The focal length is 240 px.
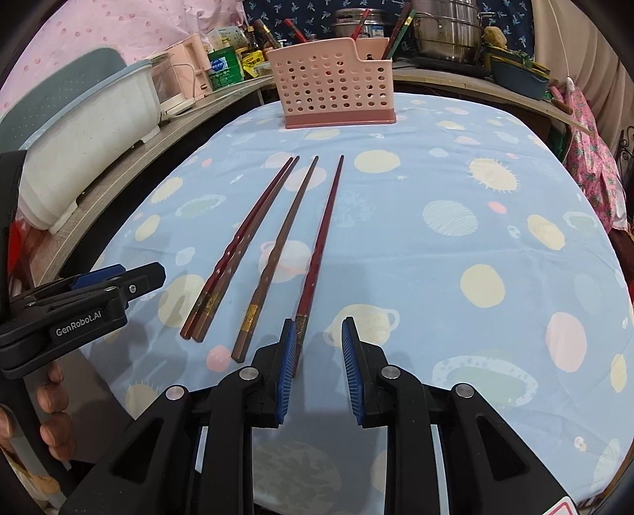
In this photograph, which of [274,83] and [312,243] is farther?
[274,83]

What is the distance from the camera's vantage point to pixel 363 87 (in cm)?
28.6

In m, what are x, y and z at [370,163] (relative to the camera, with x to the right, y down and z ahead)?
(0.057, -0.114, 0.251)

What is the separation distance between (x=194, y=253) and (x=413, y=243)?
0.194 meters

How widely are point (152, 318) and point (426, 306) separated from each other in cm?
21.4

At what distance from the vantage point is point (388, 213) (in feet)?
0.649

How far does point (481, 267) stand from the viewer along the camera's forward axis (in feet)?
0.488

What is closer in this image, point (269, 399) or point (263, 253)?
point (269, 399)

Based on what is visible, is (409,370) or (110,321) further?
(409,370)

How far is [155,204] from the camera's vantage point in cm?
30.4

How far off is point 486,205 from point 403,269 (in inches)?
4.53

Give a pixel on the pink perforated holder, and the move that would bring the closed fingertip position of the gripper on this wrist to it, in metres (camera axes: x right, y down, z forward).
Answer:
[337,91], offset (0.027, -0.297, 0.169)

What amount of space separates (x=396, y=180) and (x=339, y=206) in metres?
0.068

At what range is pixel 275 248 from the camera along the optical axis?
195mm

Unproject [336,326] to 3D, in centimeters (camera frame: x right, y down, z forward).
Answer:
(1.1, 3.7, 14.6)

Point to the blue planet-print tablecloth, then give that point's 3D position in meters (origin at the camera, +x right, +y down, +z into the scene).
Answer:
(476, 238), at (0.124, -0.022, 0.165)

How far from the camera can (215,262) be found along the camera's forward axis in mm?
201

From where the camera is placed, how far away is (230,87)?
60.4 centimetres

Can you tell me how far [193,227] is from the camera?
0.790 ft
